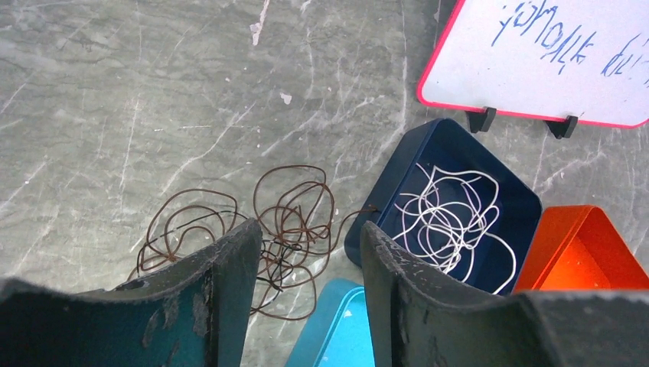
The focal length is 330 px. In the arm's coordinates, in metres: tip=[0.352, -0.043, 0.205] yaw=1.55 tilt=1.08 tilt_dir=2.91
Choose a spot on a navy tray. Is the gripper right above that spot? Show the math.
Navy tray: pixel (438, 144)
Going straight down, the gripper lands at: (245, 229)
Error right in the picture ≈ 0.234 m
Error up in the picture ≈ 0.111 m
Picture right, in the arm's axes = (cos(yaw), sin(yaw)) = (cos(1.55), sin(1.55)) = (0.021, 1.000)
Picture up, in the arm's axes = (-sin(yaw), cos(yaw)) = (-1.000, 0.021)
Move = error right × picture right + error up × picture up = 0.234 × (0.021, 1.000) + 0.111 × (-1.000, 0.021) = (-0.106, 0.236) m
Goal = tip + move = (0.352, -0.043) + (-0.106, 0.236) = (0.246, 0.193) m
Distance to move = √((-0.106)² + 0.236²) = 0.259 m
Lined up (within 0.02 m)? 0.259 ≥ 0.02, so no
